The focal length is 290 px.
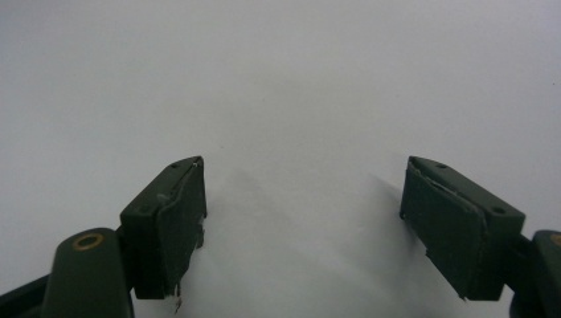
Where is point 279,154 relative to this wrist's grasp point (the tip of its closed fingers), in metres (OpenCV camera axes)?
(-0.009, -0.008, 0.010)

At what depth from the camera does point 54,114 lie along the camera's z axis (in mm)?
130

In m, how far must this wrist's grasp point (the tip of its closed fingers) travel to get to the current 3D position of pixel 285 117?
0.032

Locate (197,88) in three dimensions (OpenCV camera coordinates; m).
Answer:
(-0.040, -0.034, 0.139)

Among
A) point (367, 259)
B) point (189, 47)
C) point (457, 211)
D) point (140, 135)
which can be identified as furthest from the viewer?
point (189, 47)

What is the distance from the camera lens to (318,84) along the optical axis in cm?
14.1

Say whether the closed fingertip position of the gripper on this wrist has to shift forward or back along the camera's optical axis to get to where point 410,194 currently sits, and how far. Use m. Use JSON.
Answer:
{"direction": "back", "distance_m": 0.024}

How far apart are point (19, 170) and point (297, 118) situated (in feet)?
0.386

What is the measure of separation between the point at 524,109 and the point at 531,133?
1.4 centimetres

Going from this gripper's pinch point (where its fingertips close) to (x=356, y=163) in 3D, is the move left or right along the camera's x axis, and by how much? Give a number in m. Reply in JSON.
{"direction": "right", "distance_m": 0.023}

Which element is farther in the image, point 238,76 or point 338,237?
point 238,76

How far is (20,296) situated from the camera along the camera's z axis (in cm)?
5.6

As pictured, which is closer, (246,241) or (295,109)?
(246,241)

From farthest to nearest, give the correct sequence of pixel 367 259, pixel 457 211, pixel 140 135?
pixel 140 135 → pixel 367 259 → pixel 457 211

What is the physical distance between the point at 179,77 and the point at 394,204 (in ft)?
0.377

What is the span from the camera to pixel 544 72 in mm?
149

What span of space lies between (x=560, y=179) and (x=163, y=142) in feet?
0.554

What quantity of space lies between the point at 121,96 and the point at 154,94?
0.61 inches

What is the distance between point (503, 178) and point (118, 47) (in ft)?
0.637

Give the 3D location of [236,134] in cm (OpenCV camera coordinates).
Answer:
(-1.9, -1.1, 12.7)

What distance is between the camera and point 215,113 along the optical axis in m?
0.132

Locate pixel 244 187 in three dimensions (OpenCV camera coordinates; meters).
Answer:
(-0.014, 0.012, 0.115)

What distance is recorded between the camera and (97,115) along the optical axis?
130 mm

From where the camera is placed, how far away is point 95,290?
0.049 meters

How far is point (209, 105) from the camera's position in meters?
0.134

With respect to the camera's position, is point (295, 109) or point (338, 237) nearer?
point (338, 237)

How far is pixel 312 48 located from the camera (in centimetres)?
15.3
